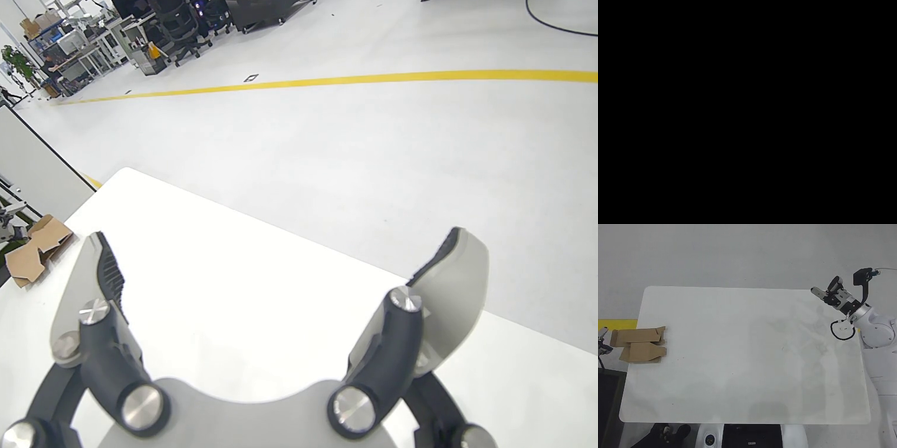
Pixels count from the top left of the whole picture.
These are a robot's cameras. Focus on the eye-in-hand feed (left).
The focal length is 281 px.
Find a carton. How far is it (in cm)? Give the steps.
Pixel: (38, 249)
Edges: (12, 278), (61, 223)
Apparent span = √((61 - 12)² + (278 - 223)²) = 74 px
Physical span ≈ 14.8 cm
Distance = focal length · physical span / apparent span = 281 · 14.8 / 74 = 56.2 cm
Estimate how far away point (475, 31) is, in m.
1.635
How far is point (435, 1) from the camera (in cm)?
209.0
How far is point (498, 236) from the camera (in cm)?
84.8
